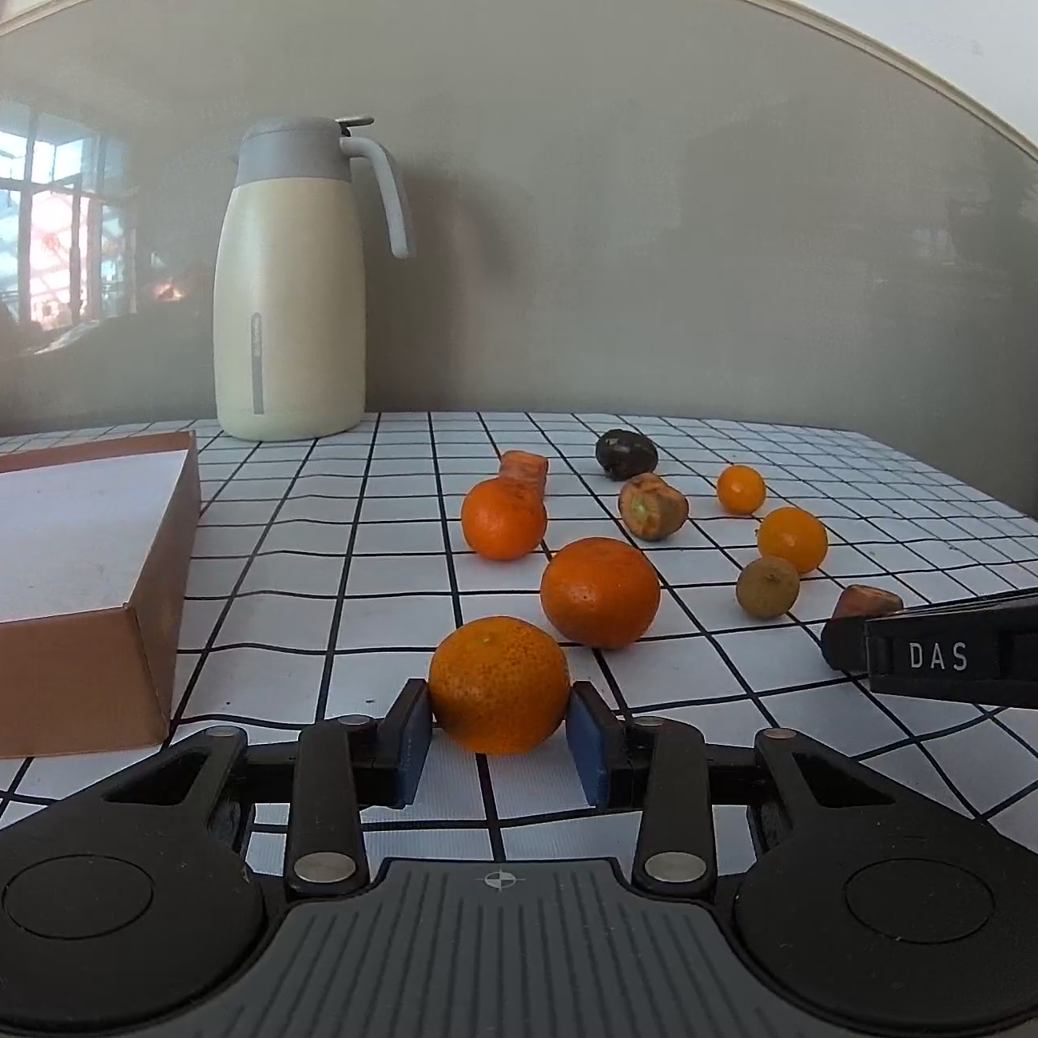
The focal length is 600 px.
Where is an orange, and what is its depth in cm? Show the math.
Pixel: (499, 675)
Edge pixels: (428, 685), (569, 685)
Apparent size = 569 − 428 = 141 px
Actual size ≈ 3.5 cm
Distance from the camera = focal length × actual size ÷ apparent size = 600 × 3.5 ÷ 141 = 14.9 cm
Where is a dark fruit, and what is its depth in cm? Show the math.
Pixel: (622, 451)
Edge pixels: (598, 461), (653, 443)
Apparent size = √((653 − 598)² + (461 − 443)²) = 58 px
Actual size ≈ 4.0 cm
Distance from the camera = focal length × actual size ÷ apparent size = 600 × 4.0 ÷ 58 = 41.4 cm
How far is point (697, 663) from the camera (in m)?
0.21
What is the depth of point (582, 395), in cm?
62.7
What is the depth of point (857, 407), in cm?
67.5
